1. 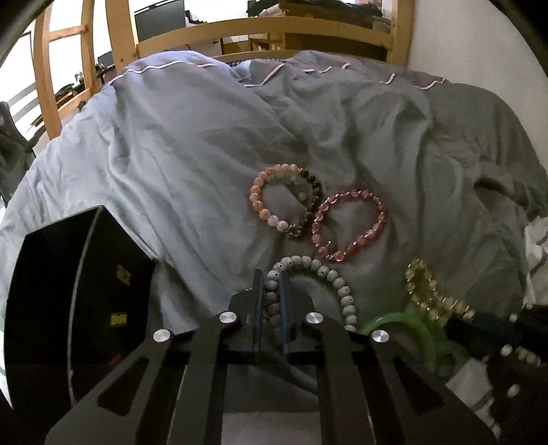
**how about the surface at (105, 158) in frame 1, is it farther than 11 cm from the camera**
yes

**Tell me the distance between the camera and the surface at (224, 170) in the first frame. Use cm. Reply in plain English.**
Looking through the camera, the surface at (224, 170) in the first frame is about 17.0 cm away.

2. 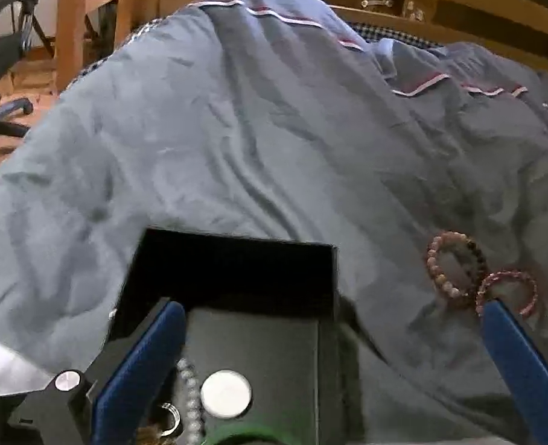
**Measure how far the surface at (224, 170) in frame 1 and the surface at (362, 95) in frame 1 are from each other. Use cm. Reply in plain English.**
The surface at (224, 170) in frame 1 and the surface at (362, 95) in frame 1 sit about 17.6 cm from each other.

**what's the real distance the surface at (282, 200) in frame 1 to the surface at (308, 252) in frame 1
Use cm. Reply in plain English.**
The distance from the surface at (282, 200) in frame 1 to the surface at (308, 252) in frame 1 is 4.7 cm.

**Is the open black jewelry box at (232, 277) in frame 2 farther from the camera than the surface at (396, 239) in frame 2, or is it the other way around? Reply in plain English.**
Comparing the surface at (396, 239) in frame 2 and the open black jewelry box at (232, 277) in frame 2, the more distant object is the surface at (396, 239) in frame 2.

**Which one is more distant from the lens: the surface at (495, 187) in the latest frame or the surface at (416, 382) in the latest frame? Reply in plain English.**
Of the two, the surface at (495, 187) in the latest frame and the surface at (416, 382) in the latest frame, the farther is the surface at (495, 187) in the latest frame.

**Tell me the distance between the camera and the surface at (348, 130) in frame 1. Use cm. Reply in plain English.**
The depth of the surface at (348, 130) in frame 1 is 18.2 cm.

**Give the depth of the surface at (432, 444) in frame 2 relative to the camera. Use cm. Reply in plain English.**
The camera sees the surface at (432, 444) in frame 2 at a depth of 17.4 cm.

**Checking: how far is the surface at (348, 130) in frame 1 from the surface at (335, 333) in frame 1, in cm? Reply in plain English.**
The vector from the surface at (348, 130) in frame 1 to the surface at (335, 333) in frame 1 has a length of 18.2 cm.

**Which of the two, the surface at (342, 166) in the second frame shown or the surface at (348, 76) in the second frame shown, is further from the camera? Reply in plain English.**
Measured from the camera, the farther of the surface at (342, 166) in the second frame shown and the surface at (348, 76) in the second frame shown is the surface at (348, 76) in the second frame shown.

